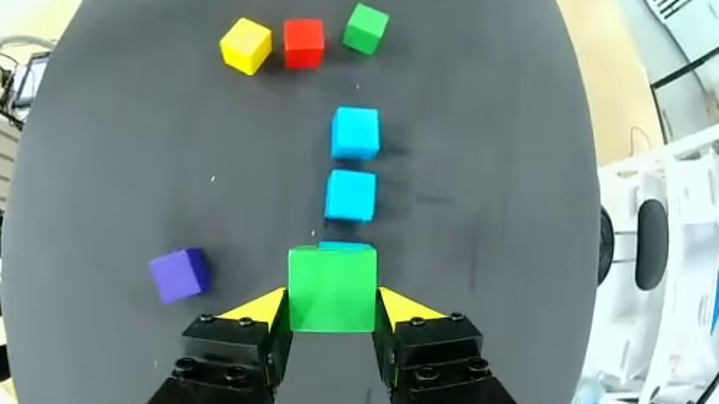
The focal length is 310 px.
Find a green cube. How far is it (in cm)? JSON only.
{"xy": [331, 279], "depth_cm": 9.8}
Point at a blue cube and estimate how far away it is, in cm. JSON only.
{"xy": [354, 133], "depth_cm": 21.1}
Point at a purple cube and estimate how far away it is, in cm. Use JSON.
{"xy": [181, 274], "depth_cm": 17.1}
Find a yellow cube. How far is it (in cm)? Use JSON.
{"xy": [249, 41], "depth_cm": 21.0}
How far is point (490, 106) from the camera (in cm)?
27.6
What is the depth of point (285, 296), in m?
0.099
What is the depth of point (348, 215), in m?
0.200
